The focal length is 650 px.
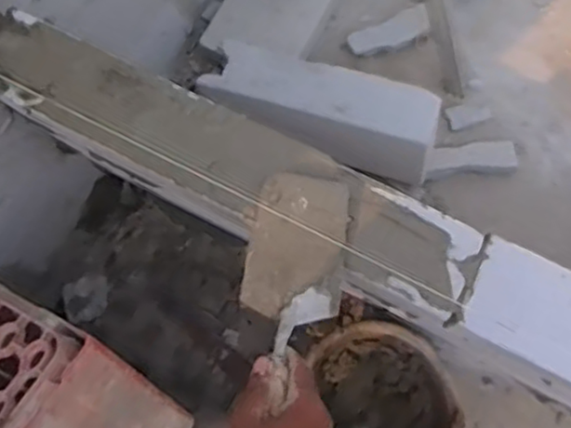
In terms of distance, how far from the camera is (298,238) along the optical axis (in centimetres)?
67.7

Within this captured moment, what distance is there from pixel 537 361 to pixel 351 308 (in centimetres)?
64.0

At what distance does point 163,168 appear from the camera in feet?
2.40

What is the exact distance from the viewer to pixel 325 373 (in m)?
1.14

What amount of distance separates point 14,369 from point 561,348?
63.0 cm

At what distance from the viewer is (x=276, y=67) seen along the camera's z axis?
1145 mm

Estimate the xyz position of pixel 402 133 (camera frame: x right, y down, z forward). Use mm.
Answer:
(206, -144, 1129)

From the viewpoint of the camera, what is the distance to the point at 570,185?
1311mm

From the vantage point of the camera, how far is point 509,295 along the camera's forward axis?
0.68 meters

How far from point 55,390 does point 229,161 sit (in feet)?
1.13

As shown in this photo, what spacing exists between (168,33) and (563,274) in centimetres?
92.1

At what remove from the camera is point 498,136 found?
1327mm

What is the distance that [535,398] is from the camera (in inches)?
49.15

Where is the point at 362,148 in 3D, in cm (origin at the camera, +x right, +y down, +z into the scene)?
(13.9, -12.1, 116.2)

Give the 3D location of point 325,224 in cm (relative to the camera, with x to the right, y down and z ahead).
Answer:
(4.1, 0.8, 67.4)

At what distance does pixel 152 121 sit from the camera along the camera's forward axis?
73.3 centimetres

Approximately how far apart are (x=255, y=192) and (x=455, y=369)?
73.5cm
